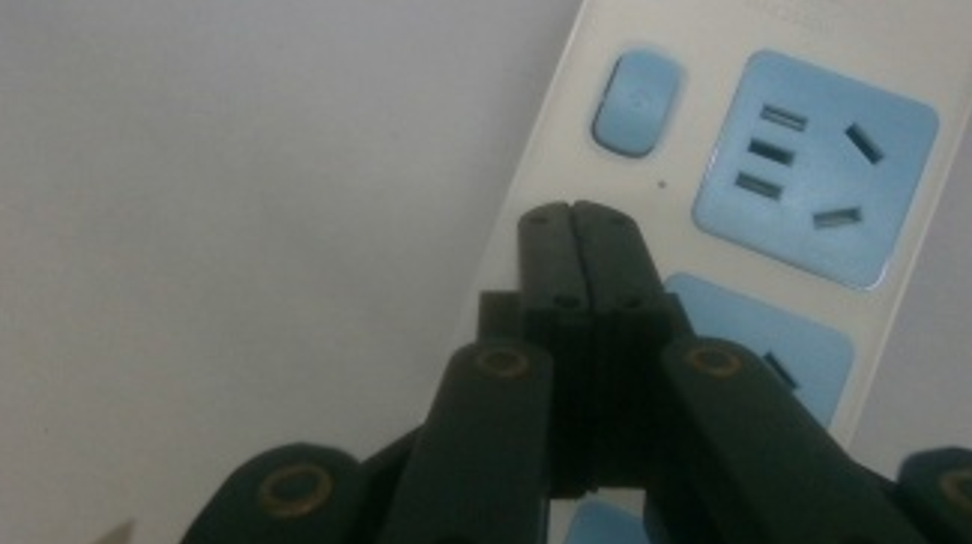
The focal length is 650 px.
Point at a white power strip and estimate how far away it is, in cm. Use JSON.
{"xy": [755, 118], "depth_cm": 11.5}
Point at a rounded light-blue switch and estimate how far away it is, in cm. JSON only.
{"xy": [638, 97], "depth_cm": 11.6}
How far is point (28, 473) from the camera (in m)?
0.153
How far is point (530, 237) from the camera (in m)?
0.089
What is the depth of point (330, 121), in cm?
15.2
